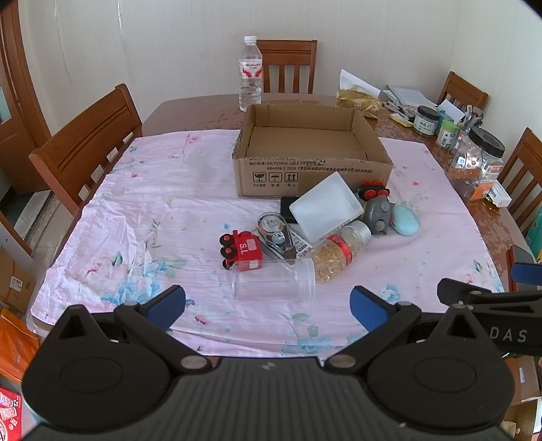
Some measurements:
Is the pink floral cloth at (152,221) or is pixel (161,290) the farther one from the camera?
The pink floral cloth at (152,221) lies farther out.

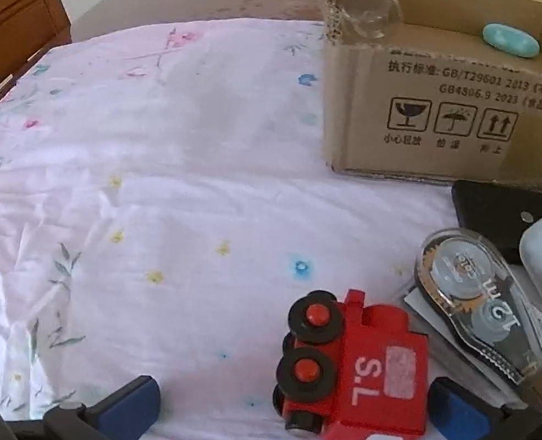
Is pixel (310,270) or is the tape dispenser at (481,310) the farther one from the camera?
Pixel (310,270) lies farther out.

